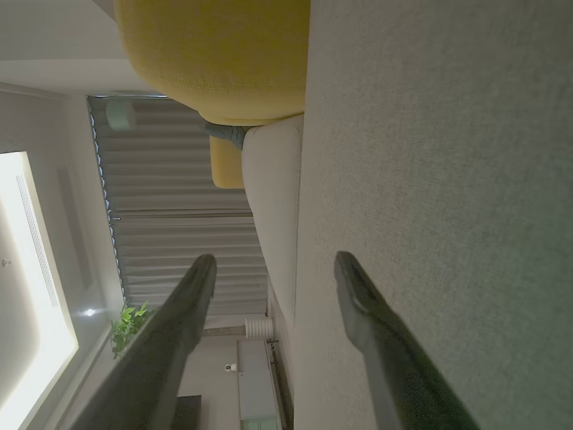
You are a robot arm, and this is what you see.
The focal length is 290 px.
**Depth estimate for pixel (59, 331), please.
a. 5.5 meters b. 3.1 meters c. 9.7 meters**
b.

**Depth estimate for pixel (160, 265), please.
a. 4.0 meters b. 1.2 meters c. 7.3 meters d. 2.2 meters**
a.

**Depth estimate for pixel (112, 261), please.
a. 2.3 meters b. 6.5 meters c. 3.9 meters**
c.

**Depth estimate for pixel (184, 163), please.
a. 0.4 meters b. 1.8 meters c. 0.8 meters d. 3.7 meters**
d.

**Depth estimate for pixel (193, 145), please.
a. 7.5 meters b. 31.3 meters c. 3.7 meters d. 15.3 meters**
c.

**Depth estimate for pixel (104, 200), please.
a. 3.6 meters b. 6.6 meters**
a.

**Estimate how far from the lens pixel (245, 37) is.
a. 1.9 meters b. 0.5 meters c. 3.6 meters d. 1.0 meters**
b.

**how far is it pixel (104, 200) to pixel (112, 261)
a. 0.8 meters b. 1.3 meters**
a.

